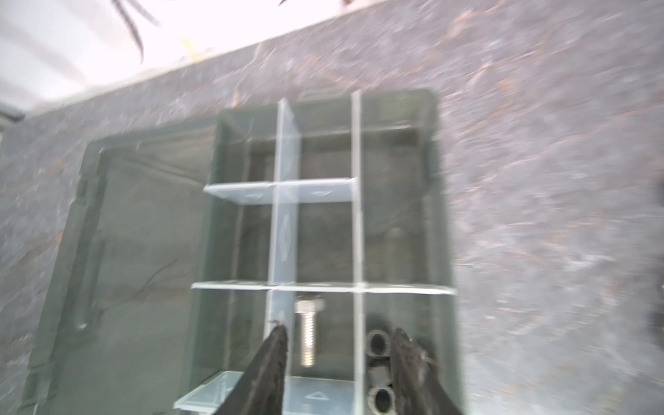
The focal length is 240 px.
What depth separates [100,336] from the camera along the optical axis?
0.241 m

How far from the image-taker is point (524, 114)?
21.4 centimetres

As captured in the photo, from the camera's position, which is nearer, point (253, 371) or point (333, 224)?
point (253, 371)

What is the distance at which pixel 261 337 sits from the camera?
21.4 cm

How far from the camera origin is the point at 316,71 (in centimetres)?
26.2

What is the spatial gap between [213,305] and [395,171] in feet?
0.652

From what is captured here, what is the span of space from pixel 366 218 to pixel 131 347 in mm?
256

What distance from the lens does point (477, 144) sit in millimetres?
216

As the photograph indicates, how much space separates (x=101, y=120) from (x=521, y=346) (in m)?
0.494

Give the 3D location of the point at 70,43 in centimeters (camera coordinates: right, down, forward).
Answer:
(-31.5, -18.6, 28.6)

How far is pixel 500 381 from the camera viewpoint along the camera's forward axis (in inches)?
7.00

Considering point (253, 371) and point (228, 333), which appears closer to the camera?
point (253, 371)

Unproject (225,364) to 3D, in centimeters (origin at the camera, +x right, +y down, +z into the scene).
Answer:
(-9.5, 13.2, 21.4)

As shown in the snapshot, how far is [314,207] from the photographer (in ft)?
0.751

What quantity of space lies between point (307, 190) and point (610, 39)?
313 mm

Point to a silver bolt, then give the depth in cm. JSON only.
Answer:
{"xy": [309, 333], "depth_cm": 20.0}

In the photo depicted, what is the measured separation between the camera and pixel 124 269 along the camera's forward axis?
251mm
